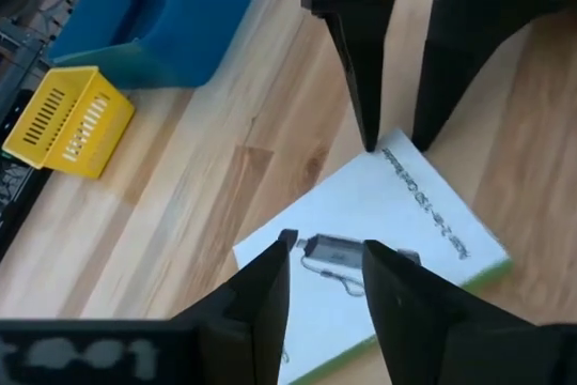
If the left half of the photo were blacked out, could you still see the part of the teal bin @ (x=156, y=42)? no
Would you need to subtract from the yellow basket @ (x=73, y=122)'s x-coordinate to reach the centre's x? no
Which way must the camera pan, right or left, for the teal bin @ (x=156, y=42) to leave the frame without ever passing the middle? right
